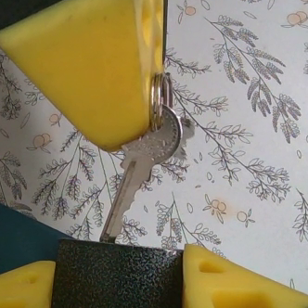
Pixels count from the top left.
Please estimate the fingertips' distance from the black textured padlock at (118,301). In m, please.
0.012 m
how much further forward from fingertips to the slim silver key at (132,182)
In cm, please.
1.4 cm
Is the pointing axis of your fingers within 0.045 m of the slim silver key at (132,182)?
yep
